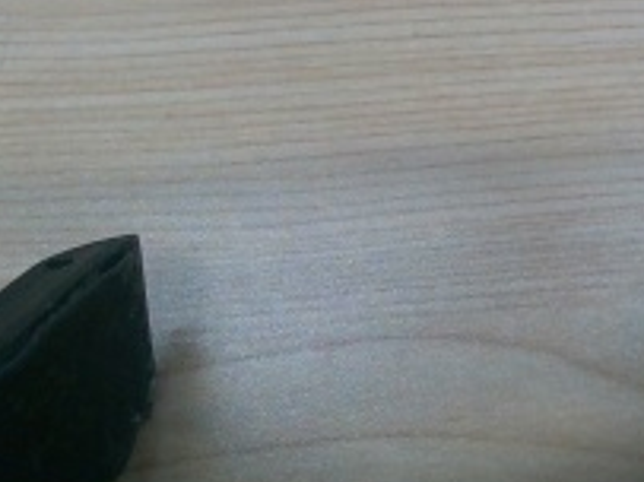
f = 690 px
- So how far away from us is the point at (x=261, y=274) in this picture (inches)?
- The estimated depth of the point at (x=261, y=274) from the camera is 5 in.
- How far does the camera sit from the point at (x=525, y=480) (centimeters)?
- The distance from the camera to the point at (x=525, y=480) is 12 cm.
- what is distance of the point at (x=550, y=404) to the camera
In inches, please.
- From where the picture was taken, the point at (x=550, y=404) is about 5 in away.
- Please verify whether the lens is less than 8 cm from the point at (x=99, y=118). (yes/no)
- No.
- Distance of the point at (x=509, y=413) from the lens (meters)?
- The depth of the point at (x=509, y=413) is 0.12 m.
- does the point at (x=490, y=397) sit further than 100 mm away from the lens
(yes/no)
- Yes.
